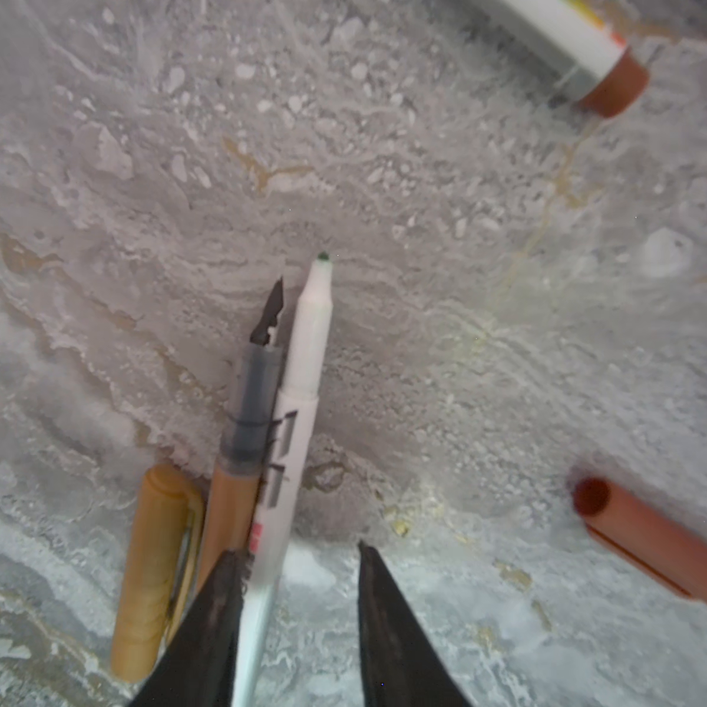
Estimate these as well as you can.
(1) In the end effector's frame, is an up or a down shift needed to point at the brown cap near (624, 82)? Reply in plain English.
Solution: Shift up.
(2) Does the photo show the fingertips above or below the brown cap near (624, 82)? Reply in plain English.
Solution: The fingertips appear below the brown cap near (624, 82) in the photo.
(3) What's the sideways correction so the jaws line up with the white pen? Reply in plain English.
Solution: Should be 0.001m to the right.
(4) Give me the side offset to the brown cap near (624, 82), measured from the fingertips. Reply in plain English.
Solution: 0.062m to the right, roughly.
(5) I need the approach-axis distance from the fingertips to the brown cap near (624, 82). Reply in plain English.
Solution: 0.024m from the fingertips.
